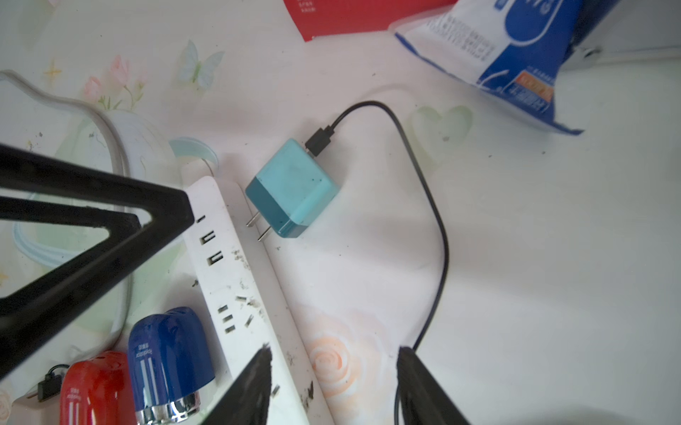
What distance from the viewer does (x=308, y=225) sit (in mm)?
163

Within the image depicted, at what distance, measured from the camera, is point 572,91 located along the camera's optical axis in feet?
0.42

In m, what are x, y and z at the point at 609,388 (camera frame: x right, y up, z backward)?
(0.139, -0.078, -0.120)

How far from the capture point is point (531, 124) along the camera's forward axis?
132 mm

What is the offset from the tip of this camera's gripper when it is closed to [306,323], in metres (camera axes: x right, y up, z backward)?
(-0.020, -0.016, -0.072)

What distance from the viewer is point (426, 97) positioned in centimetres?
14.8

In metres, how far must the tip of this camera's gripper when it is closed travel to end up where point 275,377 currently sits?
0.07

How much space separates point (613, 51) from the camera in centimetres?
11.6

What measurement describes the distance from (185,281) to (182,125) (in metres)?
0.12

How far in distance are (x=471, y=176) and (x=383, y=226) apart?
0.06 m

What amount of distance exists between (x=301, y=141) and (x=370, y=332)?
0.429 ft

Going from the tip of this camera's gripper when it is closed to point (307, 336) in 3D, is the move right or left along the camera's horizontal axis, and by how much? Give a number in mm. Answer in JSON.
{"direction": "left", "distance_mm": 19}

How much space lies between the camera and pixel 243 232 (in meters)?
0.17

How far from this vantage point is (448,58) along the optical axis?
112 millimetres

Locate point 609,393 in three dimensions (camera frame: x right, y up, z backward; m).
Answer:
(0.139, -0.080, -0.120)

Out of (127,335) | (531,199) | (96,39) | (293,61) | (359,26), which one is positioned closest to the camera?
(531,199)

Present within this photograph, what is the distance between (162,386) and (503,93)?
0.840ft

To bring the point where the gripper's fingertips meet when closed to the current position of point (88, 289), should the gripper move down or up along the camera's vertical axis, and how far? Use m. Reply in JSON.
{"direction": "up", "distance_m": 0.029}

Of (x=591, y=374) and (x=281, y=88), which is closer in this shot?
(x=591, y=374)

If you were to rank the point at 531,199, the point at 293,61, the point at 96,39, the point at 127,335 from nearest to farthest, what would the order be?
the point at 531,199, the point at 293,61, the point at 127,335, the point at 96,39

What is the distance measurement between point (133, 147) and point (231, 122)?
4.28 inches

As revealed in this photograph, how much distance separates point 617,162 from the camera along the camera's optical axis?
0.12m

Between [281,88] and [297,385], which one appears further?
[281,88]

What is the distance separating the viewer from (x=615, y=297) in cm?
12.0

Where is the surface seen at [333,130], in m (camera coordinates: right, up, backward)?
(0.000, 0.058, -0.163)

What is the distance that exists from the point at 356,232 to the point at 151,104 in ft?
0.71

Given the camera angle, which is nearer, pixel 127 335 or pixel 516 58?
pixel 516 58
